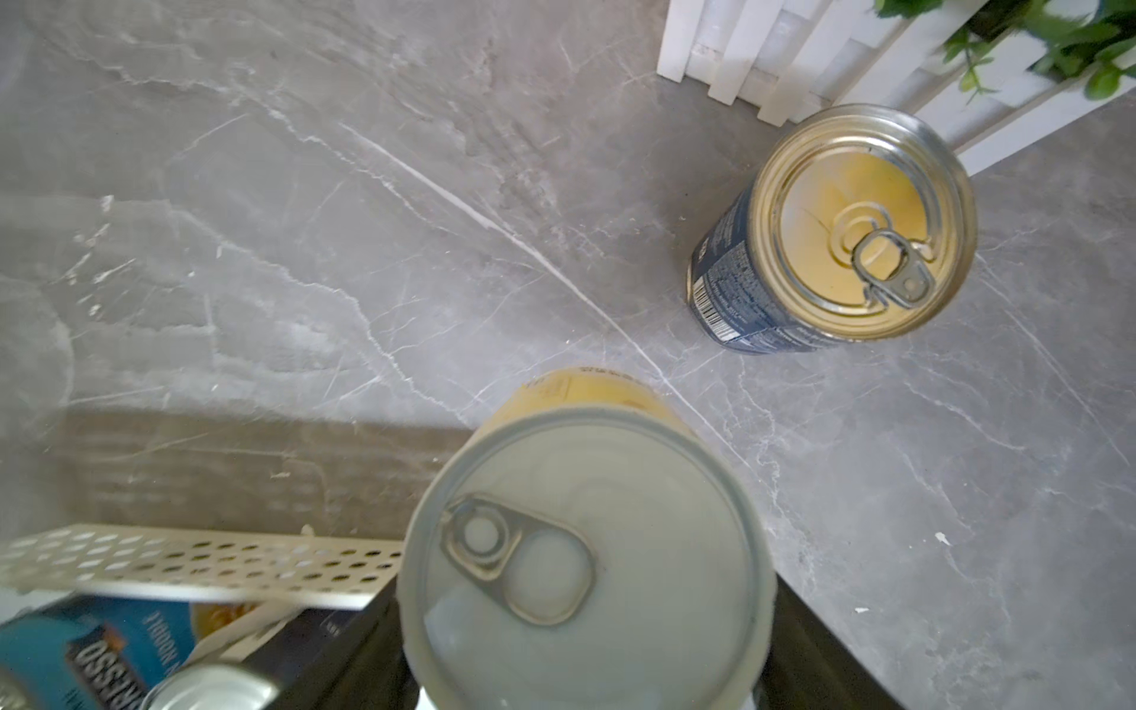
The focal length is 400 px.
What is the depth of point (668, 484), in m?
0.08
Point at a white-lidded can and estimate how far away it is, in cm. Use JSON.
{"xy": [589, 578], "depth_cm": 8.1}
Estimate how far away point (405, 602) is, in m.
0.08
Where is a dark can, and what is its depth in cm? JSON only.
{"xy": [834, 257], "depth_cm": 15.9}
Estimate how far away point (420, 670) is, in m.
0.08
